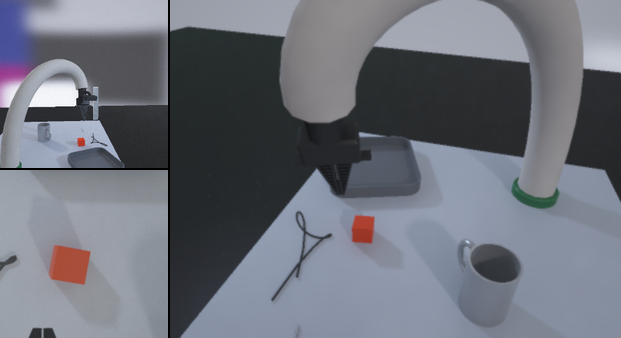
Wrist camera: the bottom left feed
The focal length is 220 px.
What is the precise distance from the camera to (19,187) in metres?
0.225

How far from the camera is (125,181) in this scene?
0.254 m

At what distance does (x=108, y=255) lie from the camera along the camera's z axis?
0.253m

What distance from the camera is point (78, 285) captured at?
0.246 m

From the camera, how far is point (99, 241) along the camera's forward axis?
249 mm

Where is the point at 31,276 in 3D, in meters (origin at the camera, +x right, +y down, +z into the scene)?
(-0.058, 0.024, 0.233)

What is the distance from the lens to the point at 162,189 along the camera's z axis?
265mm

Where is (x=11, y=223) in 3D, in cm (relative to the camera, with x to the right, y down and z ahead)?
(-7.8, -3.2, 22.5)

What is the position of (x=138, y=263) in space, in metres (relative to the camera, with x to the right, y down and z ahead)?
(0.062, 0.011, 0.262)

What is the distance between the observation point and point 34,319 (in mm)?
235

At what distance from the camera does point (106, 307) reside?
0.837ft

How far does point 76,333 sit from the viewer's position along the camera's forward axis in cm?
24.8
